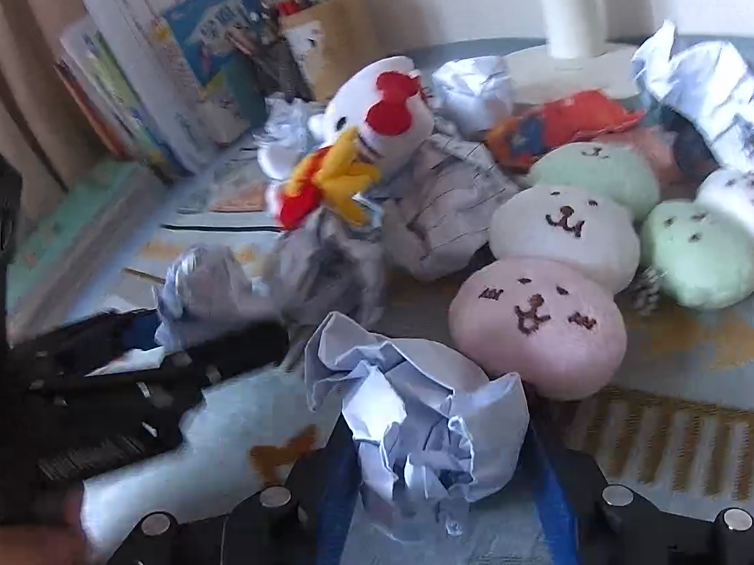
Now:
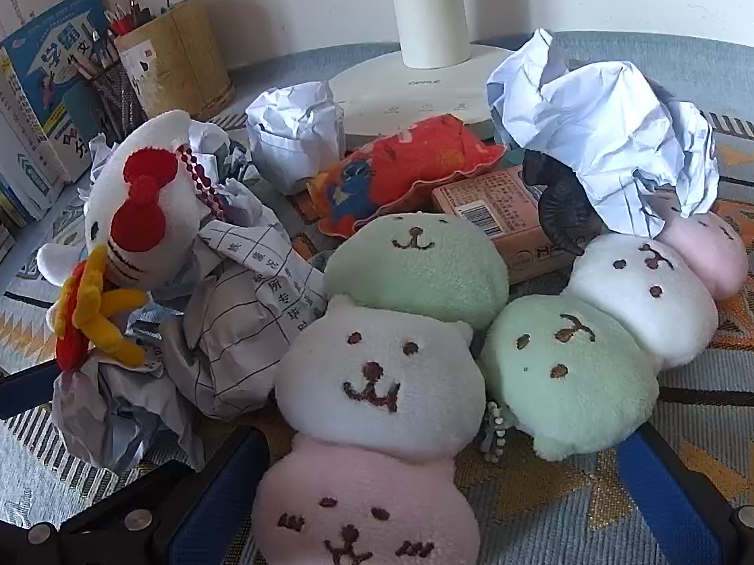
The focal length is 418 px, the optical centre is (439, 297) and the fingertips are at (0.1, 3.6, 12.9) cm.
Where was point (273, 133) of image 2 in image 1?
[460, 92]
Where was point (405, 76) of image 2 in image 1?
[553, 64]
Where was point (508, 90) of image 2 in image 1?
[648, 63]
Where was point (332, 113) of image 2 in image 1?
[507, 82]
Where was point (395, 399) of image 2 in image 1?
[580, 230]
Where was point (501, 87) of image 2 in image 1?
[643, 62]
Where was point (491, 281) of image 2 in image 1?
[644, 184]
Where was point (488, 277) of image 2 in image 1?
[642, 181]
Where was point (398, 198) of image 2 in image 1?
[564, 143]
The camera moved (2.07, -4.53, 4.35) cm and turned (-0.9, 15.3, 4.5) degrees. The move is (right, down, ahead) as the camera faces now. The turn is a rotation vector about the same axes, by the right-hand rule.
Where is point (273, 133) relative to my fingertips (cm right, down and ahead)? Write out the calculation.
Same point in image 1: (460, 92)
Lens distortion: too large to triangulate
Estimated depth ≈ 17.6 cm
Right of the camera ≈ -7.8 cm
Down from the camera ≈ -7.8 cm
From the fingertips = (right, down, depth) - fingertips = (-7.8, -7.8, 17.6) - (0.1, 3.6, 12.9) = (-7.9, -11.4, 4.7) cm
Would the fingertips close on that exact spot? no
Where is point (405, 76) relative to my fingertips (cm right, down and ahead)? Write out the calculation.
Same point in image 1: (553, 64)
Lens distortion: too large to triangulate
Estimated depth ≈ 25.8 cm
Right of the camera ≈ -2.3 cm
Down from the camera ≈ -15.2 cm
From the fingertips = (right, down, depth) - fingertips = (-2.3, -15.2, 25.8) - (0.1, 3.6, 12.9) = (-2.4, -18.8, 12.9) cm
Would the fingertips close on that exact spot? no
